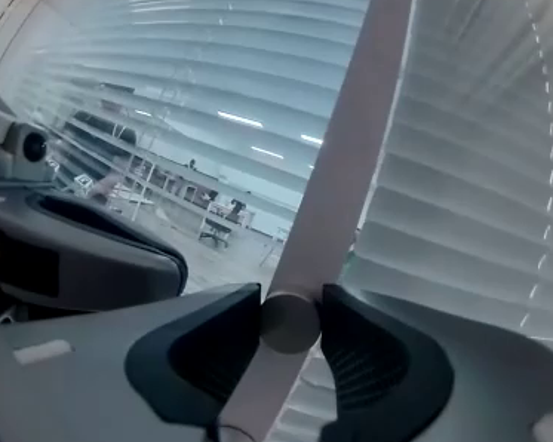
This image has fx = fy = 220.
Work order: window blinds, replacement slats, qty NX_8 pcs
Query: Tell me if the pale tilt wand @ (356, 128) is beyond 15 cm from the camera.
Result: No
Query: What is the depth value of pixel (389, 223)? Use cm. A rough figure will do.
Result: Its depth is about 13 cm.
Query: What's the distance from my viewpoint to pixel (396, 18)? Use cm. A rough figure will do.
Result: Depth: 10 cm.
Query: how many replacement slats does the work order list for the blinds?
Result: NX_8 pcs
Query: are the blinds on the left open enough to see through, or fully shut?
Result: They're open enough to see the room behind them.
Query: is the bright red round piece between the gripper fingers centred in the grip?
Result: The round piece is grey, not red.
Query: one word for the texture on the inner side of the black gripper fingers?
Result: Ribbed
